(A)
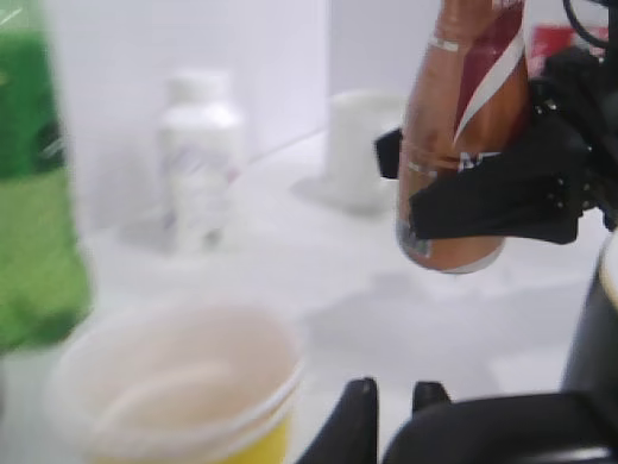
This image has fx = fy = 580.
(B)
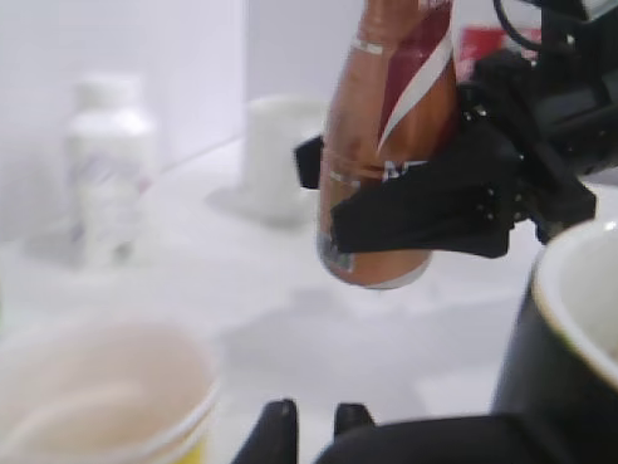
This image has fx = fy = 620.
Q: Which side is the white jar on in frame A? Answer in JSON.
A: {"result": "left"}
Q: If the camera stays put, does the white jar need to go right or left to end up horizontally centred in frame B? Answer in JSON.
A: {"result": "right"}
